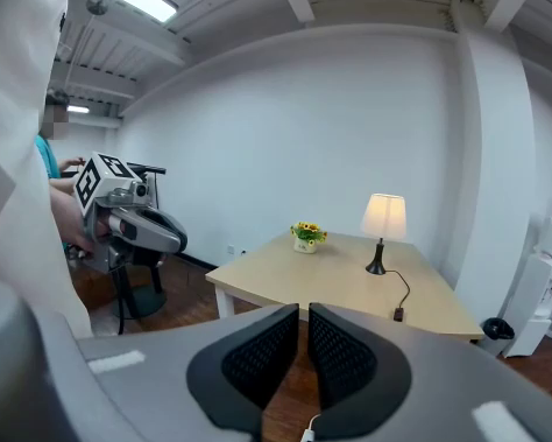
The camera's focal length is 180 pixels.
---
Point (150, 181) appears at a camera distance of 9 feet.
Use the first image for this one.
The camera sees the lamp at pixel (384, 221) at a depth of 2 feet.
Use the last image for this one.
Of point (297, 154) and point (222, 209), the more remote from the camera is point (222, 209).
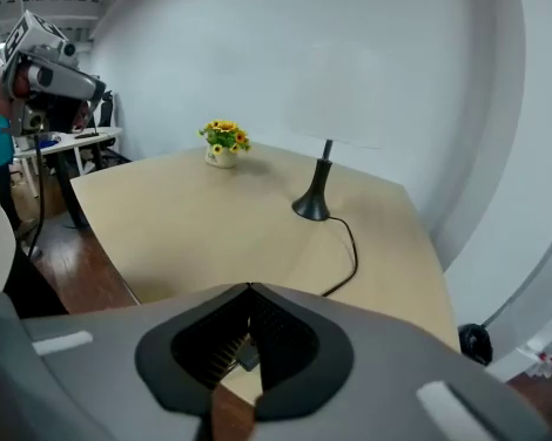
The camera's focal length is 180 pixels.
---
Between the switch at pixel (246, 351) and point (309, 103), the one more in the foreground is the switch at pixel (246, 351).
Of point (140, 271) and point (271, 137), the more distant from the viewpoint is point (271, 137).
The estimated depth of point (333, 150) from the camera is 3 feet.
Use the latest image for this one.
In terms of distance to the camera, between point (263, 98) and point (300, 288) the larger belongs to point (263, 98).
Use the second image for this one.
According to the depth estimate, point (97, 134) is 3 feet from the camera.
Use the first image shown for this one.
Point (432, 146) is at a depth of 3 feet.
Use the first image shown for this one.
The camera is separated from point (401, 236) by 2 feet.
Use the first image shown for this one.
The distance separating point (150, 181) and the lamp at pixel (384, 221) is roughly 11 feet.
